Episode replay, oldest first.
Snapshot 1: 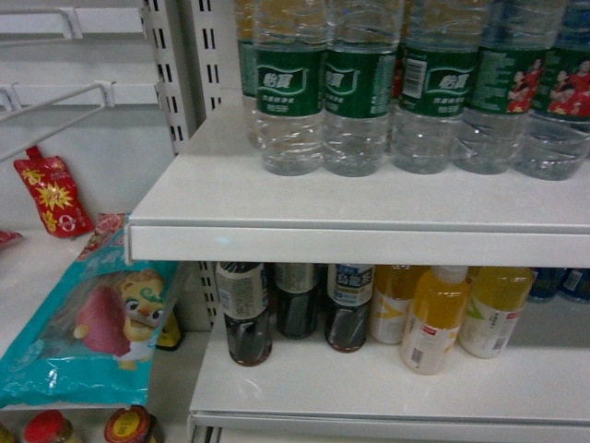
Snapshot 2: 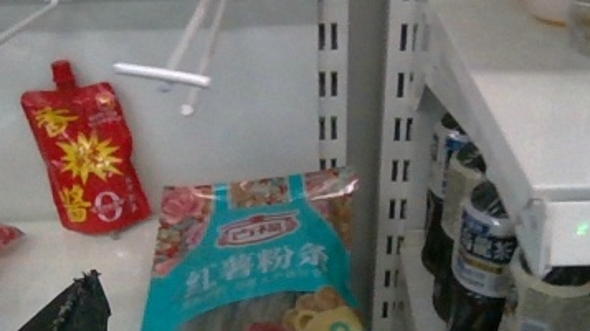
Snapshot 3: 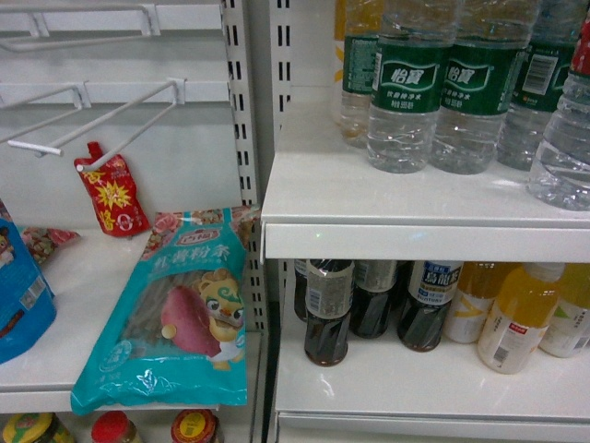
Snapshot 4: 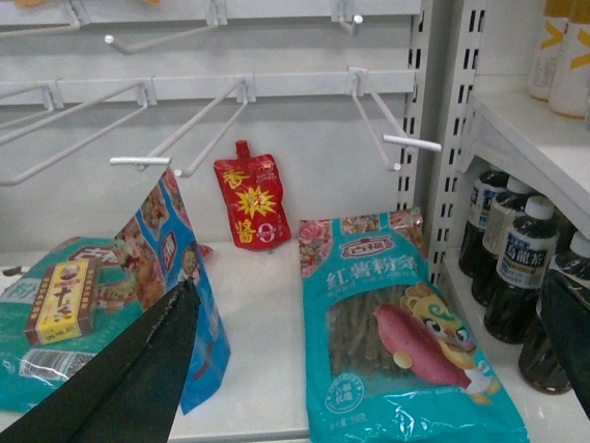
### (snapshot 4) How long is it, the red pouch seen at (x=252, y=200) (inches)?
7.0 inches

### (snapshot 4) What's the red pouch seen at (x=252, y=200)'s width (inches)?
3.6 inches

